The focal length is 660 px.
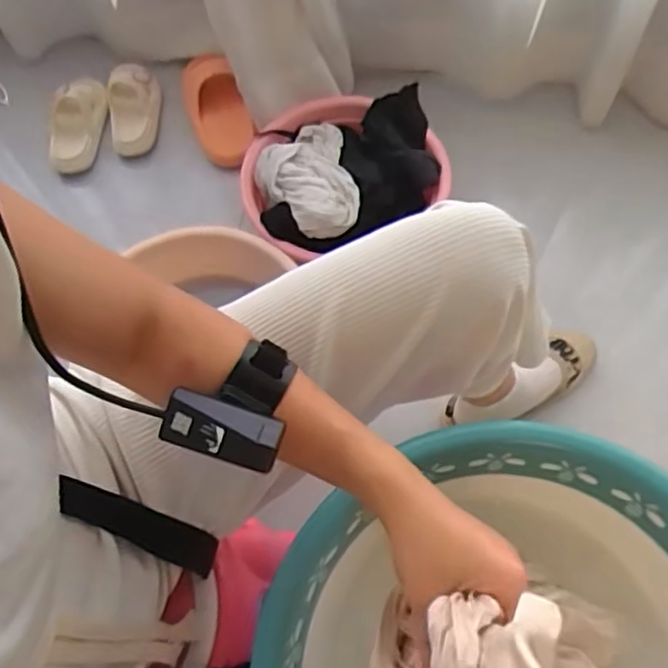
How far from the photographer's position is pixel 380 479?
399mm

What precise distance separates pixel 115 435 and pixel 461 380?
0.29 meters

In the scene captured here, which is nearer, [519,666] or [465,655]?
[519,666]

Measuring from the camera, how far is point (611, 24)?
40.82 inches

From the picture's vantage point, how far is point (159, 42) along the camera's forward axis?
1.18m

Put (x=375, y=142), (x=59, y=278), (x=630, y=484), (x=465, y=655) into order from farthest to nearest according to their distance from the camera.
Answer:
1. (x=375, y=142)
2. (x=630, y=484)
3. (x=59, y=278)
4. (x=465, y=655)

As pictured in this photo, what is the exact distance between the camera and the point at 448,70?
3.811 ft

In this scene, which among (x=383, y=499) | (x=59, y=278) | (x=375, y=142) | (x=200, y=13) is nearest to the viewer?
(x=59, y=278)

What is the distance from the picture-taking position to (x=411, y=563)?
39.0 centimetres

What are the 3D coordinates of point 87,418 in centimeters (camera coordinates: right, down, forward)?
(-18.6, 6.4, 50.4)

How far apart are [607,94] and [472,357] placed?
78.7 centimetres

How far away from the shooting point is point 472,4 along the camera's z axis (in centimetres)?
103.1

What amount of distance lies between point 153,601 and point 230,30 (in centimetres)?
80.3

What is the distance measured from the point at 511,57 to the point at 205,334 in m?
0.91

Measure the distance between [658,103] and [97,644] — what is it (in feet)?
3.78

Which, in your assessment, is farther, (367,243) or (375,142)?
(375,142)

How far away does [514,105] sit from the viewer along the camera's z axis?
3.667ft

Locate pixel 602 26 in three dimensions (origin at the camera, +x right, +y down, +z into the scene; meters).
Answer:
(0.425, -0.487, 1.039)

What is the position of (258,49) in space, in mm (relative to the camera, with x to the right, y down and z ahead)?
(-112, -425, 990)

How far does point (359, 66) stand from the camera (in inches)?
46.34

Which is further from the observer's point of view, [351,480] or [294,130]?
[294,130]

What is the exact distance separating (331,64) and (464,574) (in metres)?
0.83

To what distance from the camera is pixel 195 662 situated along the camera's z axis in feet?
1.79
